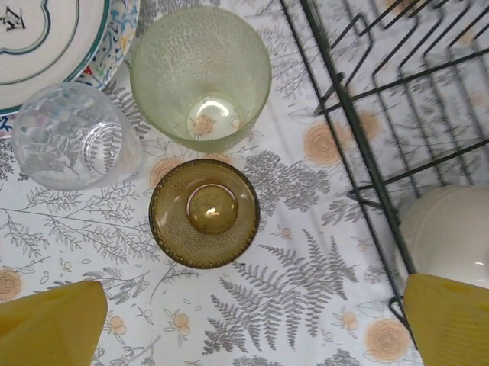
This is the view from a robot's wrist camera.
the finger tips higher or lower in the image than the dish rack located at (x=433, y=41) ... lower
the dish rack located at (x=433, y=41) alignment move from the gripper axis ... right by 18.3 cm and up by 7.1 cm
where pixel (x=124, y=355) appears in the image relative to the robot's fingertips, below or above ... below
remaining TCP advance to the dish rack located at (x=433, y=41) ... 25.7 cm
